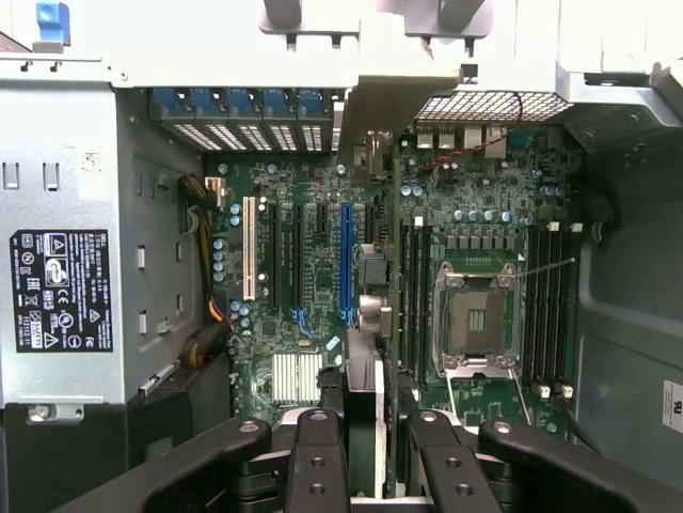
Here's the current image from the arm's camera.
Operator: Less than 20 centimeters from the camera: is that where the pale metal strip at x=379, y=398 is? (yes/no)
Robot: Yes
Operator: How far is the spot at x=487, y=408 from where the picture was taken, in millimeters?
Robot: Roughly 380 millimeters
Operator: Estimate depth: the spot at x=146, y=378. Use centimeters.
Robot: Roughly 25.1 centimeters
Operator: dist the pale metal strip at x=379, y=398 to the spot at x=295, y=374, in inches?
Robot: Roughly 10.1 inches
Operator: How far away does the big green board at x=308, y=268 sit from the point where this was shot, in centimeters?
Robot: Roughly 36.6 centimeters
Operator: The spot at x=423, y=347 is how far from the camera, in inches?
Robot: Roughly 14.6 inches
